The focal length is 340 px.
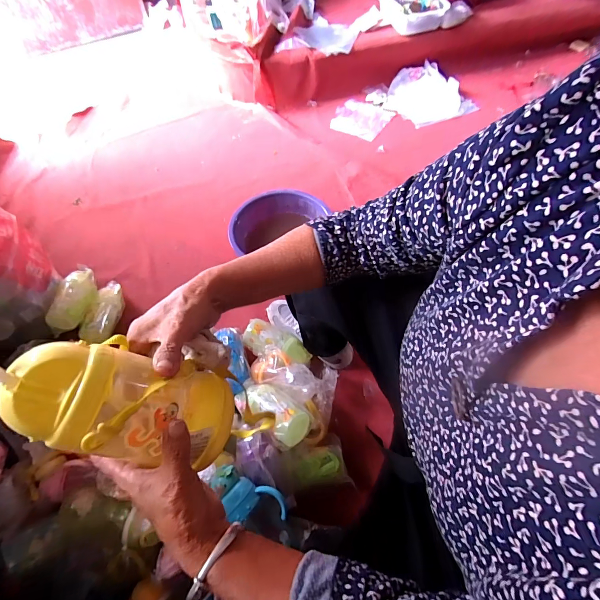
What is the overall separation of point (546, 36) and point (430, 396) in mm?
1997

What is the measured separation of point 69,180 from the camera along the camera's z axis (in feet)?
4.12

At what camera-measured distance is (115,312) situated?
92.5cm

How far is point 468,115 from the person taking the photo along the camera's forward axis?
134.3 centimetres

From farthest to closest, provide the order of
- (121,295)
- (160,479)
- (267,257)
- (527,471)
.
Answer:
(121,295), (267,257), (160,479), (527,471)

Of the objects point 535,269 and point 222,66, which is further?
point 222,66

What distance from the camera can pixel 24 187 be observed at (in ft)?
4.16

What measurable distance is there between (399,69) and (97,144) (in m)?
1.40

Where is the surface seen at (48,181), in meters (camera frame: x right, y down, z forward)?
(-0.946, -0.448, 1.277)

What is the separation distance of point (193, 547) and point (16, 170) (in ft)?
5.26

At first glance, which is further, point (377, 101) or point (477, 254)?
point (377, 101)

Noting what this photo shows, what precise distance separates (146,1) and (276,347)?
223.5 cm

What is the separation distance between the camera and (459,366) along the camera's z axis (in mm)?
250

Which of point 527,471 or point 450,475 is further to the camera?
point 450,475

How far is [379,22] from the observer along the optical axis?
1400mm

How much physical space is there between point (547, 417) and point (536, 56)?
2.03 m

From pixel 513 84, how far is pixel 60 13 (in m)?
2.25

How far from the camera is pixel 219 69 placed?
1425mm

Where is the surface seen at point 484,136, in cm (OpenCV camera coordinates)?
(12.9, -11.5, 23.7)

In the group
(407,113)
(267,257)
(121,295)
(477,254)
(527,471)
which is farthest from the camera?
(407,113)

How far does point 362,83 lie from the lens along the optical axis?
56.56 inches

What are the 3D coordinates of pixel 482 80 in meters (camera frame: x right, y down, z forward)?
(0.781, -0.940, 1.448)

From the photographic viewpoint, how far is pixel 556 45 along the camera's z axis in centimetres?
154.4
